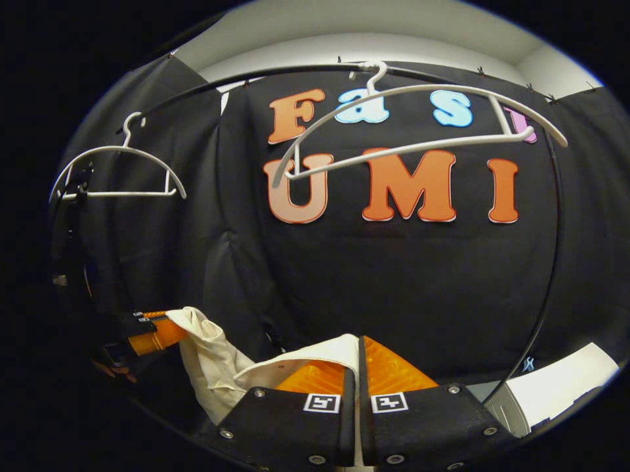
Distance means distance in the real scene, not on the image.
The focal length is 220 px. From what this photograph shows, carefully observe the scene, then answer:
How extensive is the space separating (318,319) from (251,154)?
96.3 cm

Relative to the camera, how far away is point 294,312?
1.00 meters

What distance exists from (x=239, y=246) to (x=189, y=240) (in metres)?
0.32

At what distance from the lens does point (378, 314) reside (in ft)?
2.69

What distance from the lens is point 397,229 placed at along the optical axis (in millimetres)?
770

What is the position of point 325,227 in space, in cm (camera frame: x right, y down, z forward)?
(4.4, -4.2, 86.9)

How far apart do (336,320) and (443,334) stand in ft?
1.68

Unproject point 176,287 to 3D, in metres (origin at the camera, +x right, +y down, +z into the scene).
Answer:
(-0.835, 0.325, 1.008)

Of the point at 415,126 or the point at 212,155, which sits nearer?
the point at 415,126

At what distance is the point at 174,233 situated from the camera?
95.9cm

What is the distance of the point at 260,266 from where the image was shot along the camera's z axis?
0.99 metres

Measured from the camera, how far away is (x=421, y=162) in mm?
711

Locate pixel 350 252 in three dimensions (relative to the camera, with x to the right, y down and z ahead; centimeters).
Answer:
(14.1, 7.4, 83.4)

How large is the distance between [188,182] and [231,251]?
0.49 meters

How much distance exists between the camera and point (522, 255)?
56.9cm

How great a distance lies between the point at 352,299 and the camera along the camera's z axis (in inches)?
33.98

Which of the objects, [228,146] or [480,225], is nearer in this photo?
[480,225]

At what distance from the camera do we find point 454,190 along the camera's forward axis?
67.6cm

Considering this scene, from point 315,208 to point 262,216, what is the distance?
266 mm

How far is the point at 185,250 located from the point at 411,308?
117.2cm
